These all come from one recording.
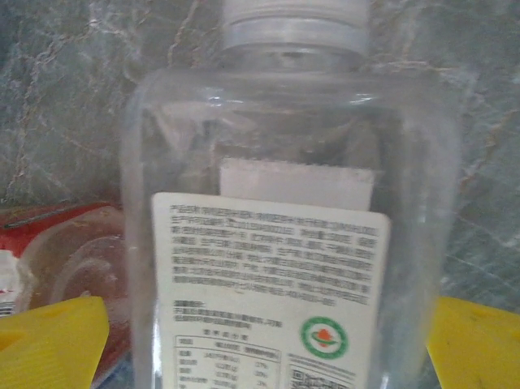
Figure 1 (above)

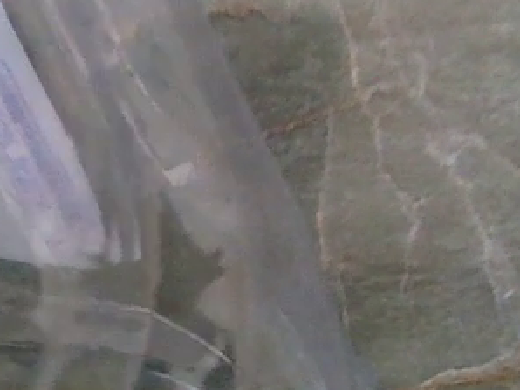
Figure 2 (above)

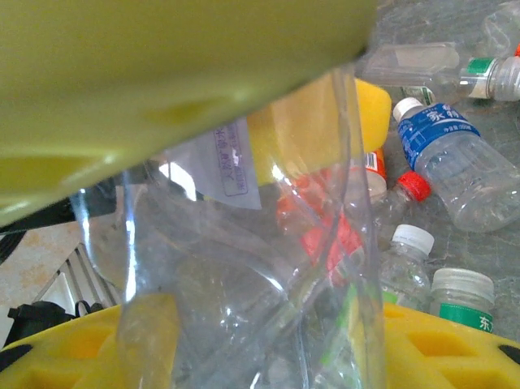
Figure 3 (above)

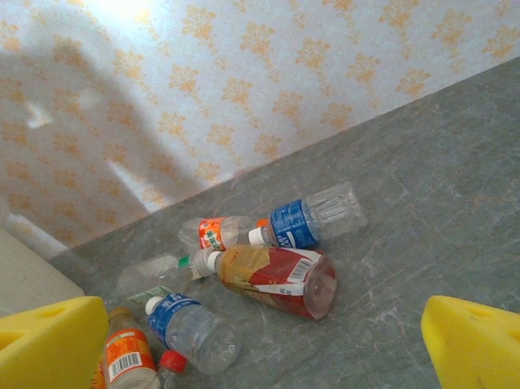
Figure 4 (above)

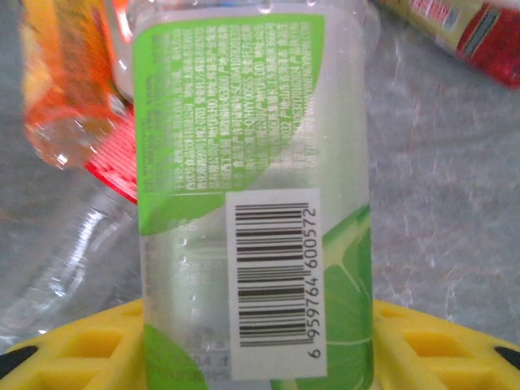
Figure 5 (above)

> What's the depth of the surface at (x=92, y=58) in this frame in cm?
I'd estimate 21.0 centimetres.
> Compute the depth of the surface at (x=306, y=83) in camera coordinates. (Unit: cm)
It's roughly 6.5 centimetres from the lens.
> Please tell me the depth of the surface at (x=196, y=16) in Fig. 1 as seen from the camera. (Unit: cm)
About 12.3 centimetres.
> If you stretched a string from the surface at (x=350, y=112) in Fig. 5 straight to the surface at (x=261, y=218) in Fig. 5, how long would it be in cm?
My estimate is 2.9 centimetres.
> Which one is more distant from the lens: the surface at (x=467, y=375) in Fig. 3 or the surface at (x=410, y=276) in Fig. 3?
The surface at (x=410, y=276) in Fig. 3, by depth.
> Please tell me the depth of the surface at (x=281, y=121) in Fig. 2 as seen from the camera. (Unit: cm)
It's roughly 9.0 centimetres from the lens.
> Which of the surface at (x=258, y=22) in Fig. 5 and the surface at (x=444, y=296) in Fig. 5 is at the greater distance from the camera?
Looks like the surface at (x=444, y=296) in Fig. 5.
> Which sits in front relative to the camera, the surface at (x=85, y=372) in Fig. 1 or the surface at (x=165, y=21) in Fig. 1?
The surface at (x=85, y=372) in Fig. 1 is nearer.
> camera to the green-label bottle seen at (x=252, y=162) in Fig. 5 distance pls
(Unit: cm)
Approximately 6.4 centimetres.
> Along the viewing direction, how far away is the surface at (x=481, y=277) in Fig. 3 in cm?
Somewhere near 23.1 centimetres.
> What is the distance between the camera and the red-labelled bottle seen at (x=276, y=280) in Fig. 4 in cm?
Roughly 35.2 centimetres.
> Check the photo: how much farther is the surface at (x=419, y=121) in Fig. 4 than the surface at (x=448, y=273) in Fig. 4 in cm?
The surface at (x=419, y=121) in Fig. 4 is farther by 19.5 centimetres.
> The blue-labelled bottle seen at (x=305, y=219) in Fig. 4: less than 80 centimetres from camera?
yes
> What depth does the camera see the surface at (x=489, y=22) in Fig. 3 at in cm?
32.8 centimetres.
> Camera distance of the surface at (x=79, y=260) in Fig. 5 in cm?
Around 22.1 centimetres.
